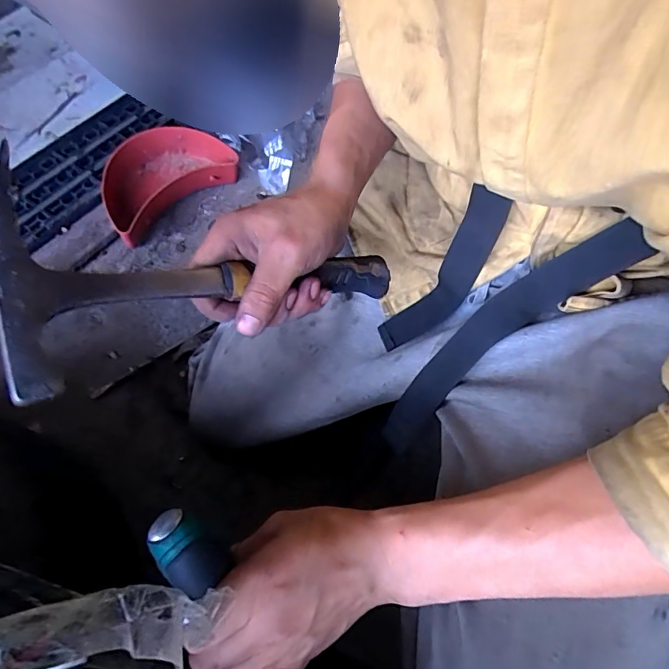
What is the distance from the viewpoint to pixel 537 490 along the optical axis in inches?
9.47

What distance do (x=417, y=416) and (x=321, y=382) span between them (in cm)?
11.1

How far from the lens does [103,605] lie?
0.16 meters

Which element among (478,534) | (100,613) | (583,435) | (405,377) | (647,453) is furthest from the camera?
(405,377)

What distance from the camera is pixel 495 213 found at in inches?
13.61

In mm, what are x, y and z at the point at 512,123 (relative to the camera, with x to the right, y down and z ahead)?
(89, -106, 227)

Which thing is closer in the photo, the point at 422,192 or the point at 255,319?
the point at 255,319

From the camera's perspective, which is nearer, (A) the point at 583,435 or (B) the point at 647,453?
(B) the point at 647,453

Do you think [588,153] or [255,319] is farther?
[255,319]

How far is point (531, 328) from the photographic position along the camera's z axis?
0.34 m

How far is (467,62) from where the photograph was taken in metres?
0.22

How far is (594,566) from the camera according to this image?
215 mm

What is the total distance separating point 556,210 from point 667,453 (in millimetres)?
186

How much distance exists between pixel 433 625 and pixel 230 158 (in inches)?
29.85

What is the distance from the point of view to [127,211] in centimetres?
79.3

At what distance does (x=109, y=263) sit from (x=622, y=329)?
77.9 cm

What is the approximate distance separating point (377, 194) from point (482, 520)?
30.4 cm

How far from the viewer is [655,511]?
200 mm

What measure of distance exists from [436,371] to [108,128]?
2.805ft

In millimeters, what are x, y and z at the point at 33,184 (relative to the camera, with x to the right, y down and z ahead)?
(-562, -280, 835)

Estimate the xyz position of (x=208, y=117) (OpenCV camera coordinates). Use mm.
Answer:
(-226, -390, 808)

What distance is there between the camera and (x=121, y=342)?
0.73m

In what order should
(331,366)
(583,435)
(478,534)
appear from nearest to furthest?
1. (478,534)
2. (583,435)
3. (331,366)
